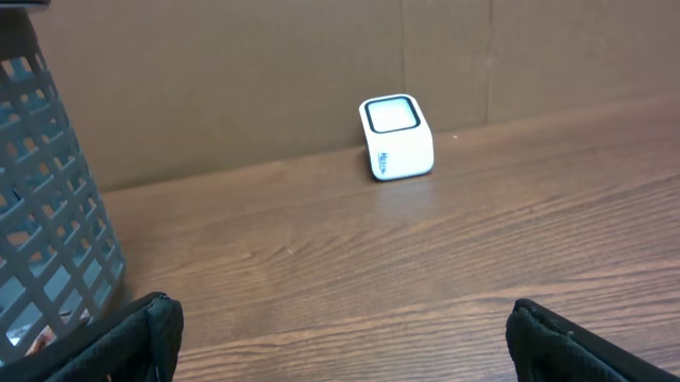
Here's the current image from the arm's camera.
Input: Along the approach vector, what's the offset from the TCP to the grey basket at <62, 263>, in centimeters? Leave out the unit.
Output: 13.4
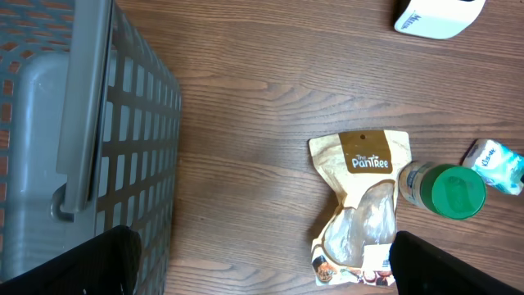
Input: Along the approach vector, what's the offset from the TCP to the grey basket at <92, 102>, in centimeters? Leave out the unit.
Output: 5.4
